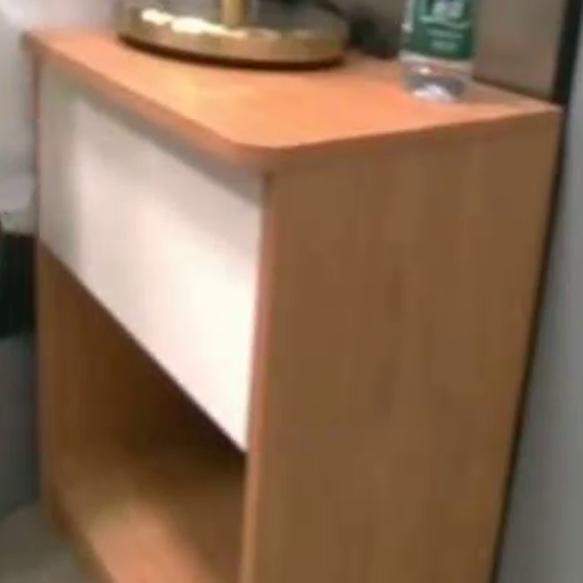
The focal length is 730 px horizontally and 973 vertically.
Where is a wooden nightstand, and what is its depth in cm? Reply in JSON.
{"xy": [374, 347], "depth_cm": 54.3}
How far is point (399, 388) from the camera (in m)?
0.578
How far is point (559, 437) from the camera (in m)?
0.669
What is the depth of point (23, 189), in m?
0.774
